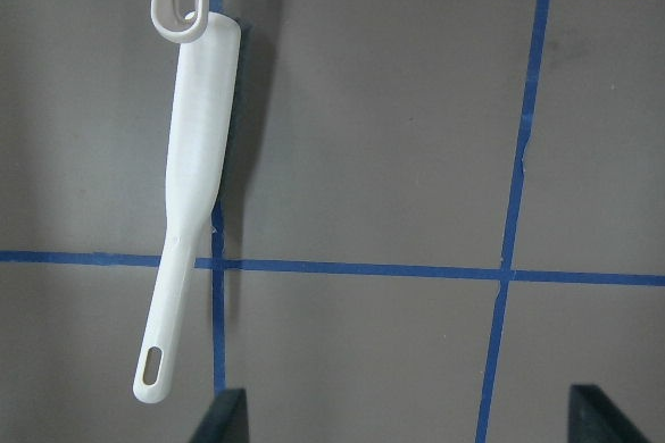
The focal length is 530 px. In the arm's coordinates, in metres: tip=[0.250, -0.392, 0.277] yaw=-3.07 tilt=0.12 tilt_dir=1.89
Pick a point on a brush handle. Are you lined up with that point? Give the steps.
Brush handle: at (208, 59)
Where the gripper would land: (371, 209)
Error right in the image ~ -0.110 m
Error up in the image ~ 0.117 m
Image right, in the arm's axes = (cos(yaw), sin(yaw)) = (cos(-3.07), sin(-3.07)) = (-0.997, -0.072)
Image up, in the arm's axes = (-sin(yaw), cos(yaw)) = (0.072, -0.997)
Move = error right * image right + error up * image up = -0.110 * (-0.997, -0.072) + 0.117 * (0.072, -0.997) = (0.118, -0.109) m
Target = tip + move = (0.250, -0.392) + (0.118, -0.109) = (0.368, -0.501) m
Distance to move = sqrt(0.118**2 + (-0.109)**2) = 0.161 m
Lined up (within 0.02 m)? 0.161 >= 0.02, so no
